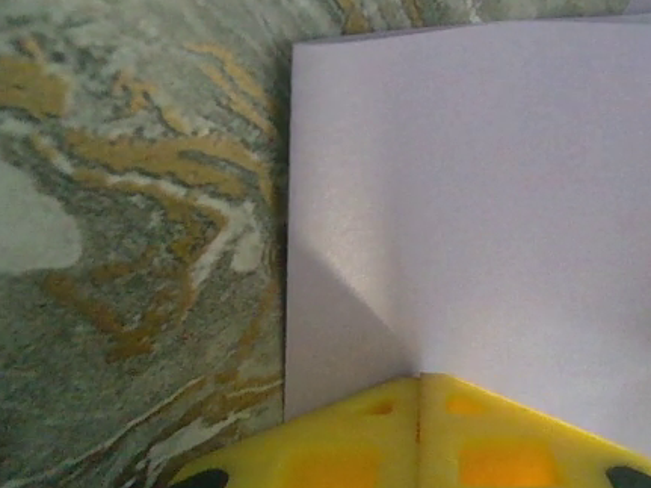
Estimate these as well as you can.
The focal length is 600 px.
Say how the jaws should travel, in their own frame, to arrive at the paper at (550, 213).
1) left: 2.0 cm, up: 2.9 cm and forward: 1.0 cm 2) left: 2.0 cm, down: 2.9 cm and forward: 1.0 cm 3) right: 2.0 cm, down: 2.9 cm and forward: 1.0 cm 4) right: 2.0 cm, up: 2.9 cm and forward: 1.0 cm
4)
